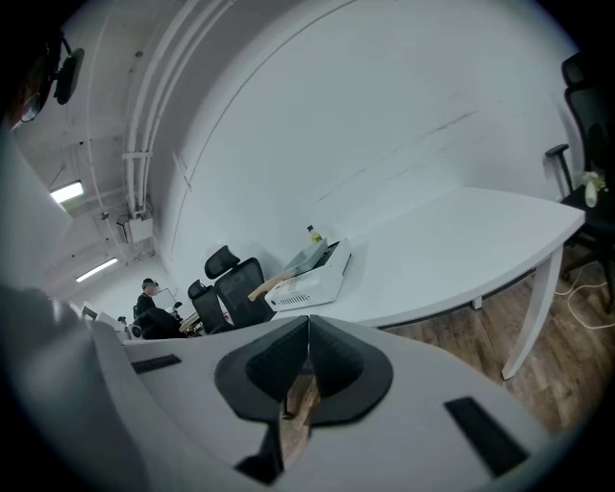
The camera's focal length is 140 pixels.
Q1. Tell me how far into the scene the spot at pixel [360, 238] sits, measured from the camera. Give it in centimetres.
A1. 76.6 cm.

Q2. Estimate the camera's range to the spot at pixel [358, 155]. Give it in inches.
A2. 26.9 in.

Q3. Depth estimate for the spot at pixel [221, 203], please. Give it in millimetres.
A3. 1267 mm.

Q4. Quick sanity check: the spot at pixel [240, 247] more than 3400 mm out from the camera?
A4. No.

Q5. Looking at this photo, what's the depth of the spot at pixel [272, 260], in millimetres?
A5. 1242 mm.

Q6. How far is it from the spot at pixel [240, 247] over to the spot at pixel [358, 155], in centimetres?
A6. 128.4 cm.

